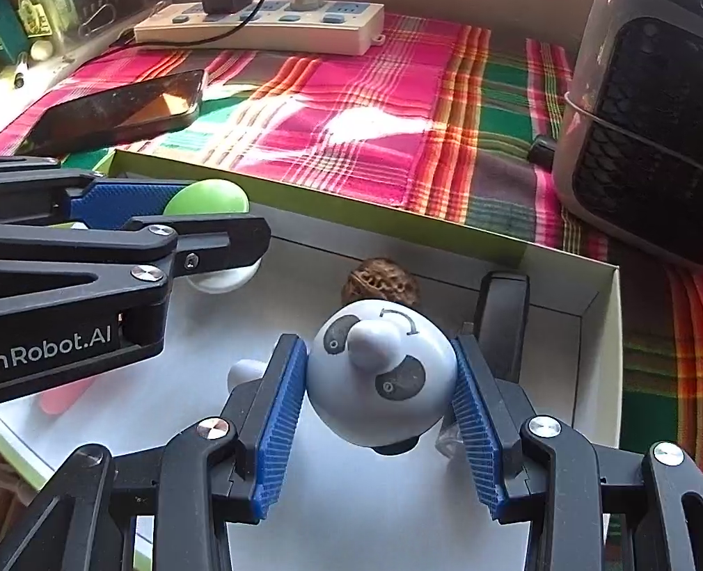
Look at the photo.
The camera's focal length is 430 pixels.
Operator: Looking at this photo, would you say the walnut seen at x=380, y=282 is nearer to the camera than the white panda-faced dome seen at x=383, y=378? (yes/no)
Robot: No.
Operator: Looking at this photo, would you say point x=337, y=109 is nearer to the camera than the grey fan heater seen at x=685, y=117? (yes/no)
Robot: No.
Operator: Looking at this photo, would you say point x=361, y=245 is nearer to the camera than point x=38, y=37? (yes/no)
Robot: Yes.
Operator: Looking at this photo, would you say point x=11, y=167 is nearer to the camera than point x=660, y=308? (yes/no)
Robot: Yes.
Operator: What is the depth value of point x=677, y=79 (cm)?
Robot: Point x=677, y=79 sits about 11.6 cm away.
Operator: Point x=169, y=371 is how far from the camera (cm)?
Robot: It's about 15.9 cm away.
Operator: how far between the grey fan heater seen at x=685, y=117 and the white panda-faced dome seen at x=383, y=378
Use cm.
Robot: 15.4 cm or so.
